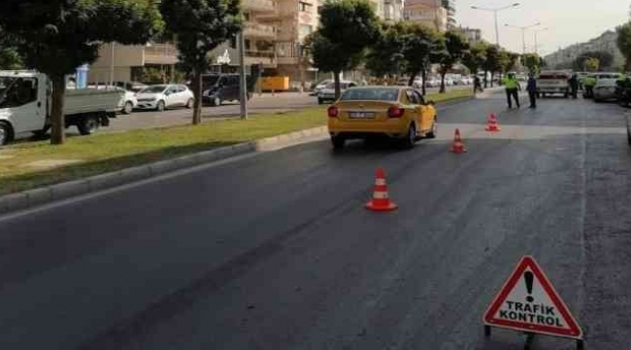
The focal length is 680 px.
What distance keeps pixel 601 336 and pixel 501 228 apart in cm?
302

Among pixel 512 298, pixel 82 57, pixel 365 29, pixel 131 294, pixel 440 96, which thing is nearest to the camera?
pixel 512 298

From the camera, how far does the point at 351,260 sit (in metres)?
6.08

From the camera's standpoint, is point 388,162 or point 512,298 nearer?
point 512,298

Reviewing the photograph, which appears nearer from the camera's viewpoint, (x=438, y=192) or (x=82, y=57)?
(x=438, y=192)

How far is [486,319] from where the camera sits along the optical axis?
418cm

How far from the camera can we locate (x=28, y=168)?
1160cm

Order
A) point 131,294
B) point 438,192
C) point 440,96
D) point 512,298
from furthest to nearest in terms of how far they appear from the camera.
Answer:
point 440,96 → point 438,192 → point 131,294 → point 512,298

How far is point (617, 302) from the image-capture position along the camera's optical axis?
191 inches

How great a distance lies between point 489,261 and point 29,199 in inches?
241

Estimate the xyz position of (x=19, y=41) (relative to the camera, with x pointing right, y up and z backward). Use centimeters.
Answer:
(-676, 305, -1558)

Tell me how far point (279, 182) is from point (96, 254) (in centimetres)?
453

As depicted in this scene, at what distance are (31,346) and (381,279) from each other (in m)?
2.63

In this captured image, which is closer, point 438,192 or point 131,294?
point 131,294

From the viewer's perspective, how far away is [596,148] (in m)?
14.6

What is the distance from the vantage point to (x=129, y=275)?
18.6 ft

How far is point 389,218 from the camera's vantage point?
788 cm

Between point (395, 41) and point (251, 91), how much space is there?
15.9 m

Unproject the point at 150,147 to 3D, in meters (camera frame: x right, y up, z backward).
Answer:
(-3.56, 0.60, -14.75)

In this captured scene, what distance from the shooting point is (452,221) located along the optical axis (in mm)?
7625

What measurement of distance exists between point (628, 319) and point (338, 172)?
289 inches

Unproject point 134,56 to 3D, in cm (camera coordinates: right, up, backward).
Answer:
(-1541, 1004, -5797)

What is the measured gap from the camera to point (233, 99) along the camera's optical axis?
42.7 meters
